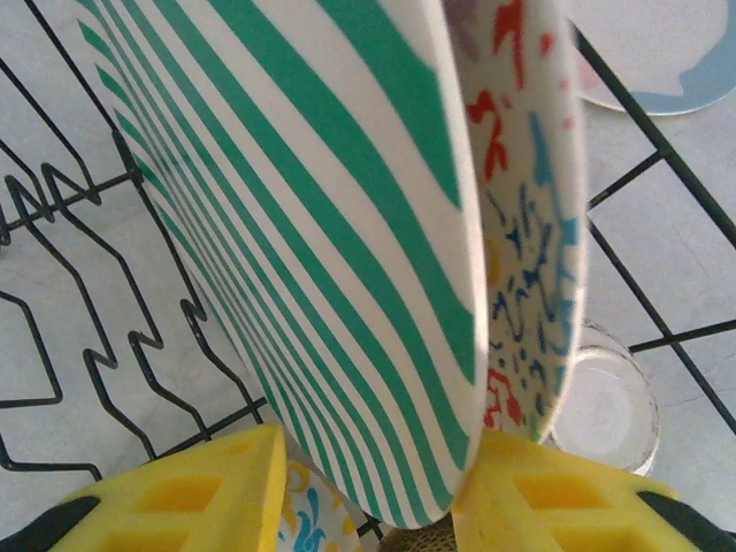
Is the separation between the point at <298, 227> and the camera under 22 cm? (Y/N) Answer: Y
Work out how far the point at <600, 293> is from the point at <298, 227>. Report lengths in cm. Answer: 26
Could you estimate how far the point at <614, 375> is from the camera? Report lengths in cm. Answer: 19
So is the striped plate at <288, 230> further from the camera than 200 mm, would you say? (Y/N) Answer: N
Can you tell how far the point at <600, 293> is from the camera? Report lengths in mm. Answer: 294
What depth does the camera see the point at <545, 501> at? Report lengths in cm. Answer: 7
